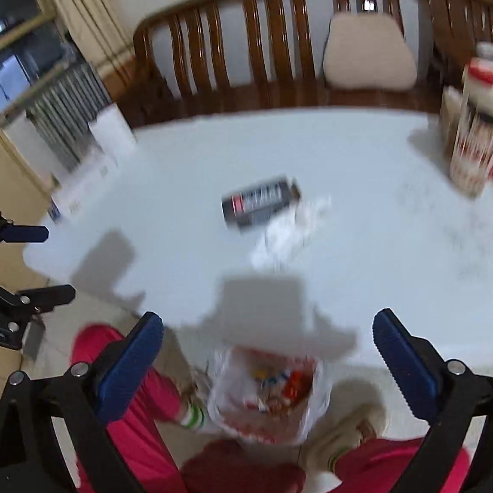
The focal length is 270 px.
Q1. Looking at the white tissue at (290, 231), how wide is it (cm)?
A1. 5.1 cm

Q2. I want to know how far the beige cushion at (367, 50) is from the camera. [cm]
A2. 86.5 cm

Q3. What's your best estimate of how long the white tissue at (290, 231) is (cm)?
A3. 10.6 cm

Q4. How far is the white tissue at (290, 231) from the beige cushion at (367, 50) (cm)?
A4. 105.4 cm

